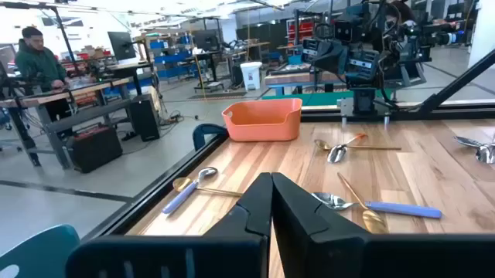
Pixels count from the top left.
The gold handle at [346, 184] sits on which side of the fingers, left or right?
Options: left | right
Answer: right
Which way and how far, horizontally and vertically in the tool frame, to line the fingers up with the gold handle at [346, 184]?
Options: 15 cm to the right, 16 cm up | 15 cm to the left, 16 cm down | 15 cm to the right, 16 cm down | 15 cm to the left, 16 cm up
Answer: 15 cm to the right, 16 cm down
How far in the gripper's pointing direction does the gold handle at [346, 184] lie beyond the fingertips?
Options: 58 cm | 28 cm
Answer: 28 cm
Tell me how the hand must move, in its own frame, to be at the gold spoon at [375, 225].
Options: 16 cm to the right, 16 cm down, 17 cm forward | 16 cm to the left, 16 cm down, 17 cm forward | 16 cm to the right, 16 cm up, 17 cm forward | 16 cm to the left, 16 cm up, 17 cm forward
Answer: 16 cm to the right, 16 cm down, 17 cm forward
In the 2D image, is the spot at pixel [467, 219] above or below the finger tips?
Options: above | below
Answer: below
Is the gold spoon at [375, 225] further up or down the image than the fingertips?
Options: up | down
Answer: down
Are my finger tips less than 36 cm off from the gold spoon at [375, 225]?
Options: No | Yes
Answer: Yes
